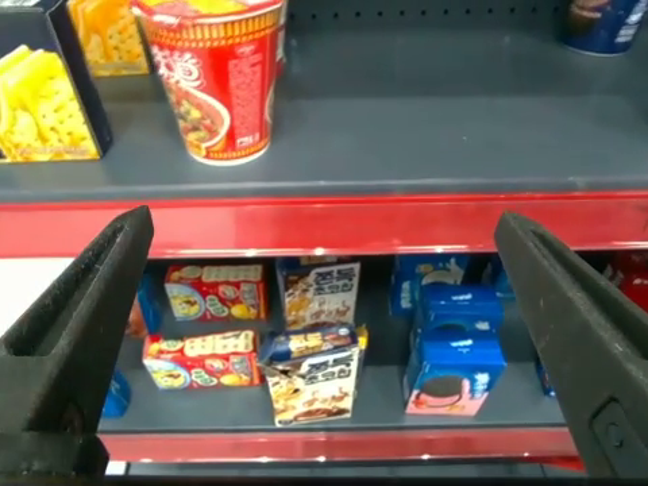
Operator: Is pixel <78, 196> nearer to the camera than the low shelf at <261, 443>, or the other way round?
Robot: Pixel <78, 196>, by the look of it.
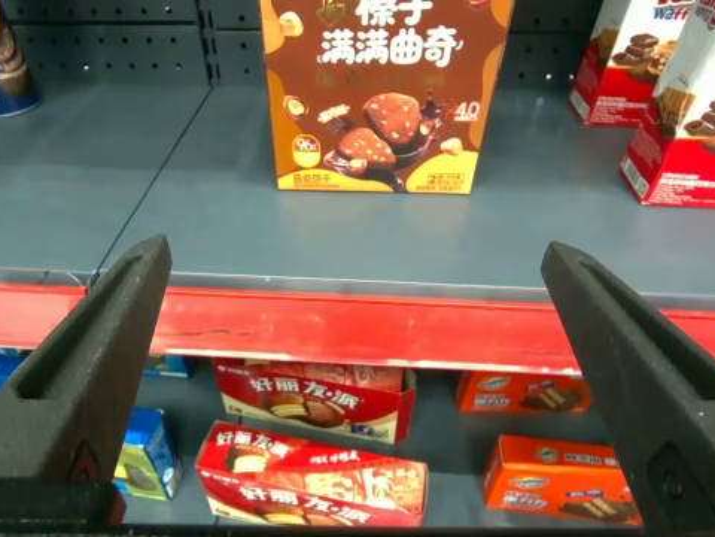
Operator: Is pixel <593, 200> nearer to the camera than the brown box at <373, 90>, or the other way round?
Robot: The brown box at <373, 90>, by the look of it.
